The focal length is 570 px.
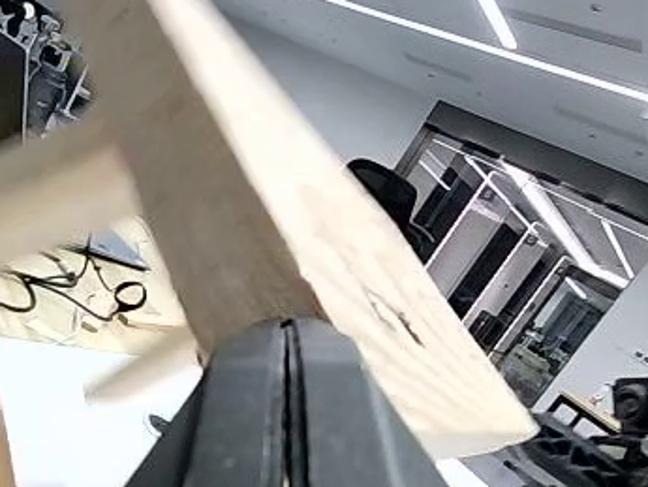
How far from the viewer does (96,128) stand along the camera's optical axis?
0.484ft

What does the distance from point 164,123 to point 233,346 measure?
74 mm

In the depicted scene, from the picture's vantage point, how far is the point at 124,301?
2.636 ft

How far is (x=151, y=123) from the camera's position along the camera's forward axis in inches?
5.41

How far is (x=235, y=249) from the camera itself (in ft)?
0.37

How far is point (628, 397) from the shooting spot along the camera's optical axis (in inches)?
12.74

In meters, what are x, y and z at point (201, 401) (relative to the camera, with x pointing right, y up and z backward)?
(-0.015, -0.020, -0.068)

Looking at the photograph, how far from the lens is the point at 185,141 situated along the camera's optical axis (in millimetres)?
130

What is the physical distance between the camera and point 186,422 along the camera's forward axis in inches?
2.61

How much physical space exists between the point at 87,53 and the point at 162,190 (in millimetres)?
54

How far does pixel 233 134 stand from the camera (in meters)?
0.13

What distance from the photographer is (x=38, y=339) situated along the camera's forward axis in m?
0.56

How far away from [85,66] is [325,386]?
12.3 centimetres

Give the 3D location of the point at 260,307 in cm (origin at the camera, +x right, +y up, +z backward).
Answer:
(-1.2, -1.2, -10.6)

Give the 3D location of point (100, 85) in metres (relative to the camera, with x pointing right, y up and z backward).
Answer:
(-0.058, 0.040, -0.150)
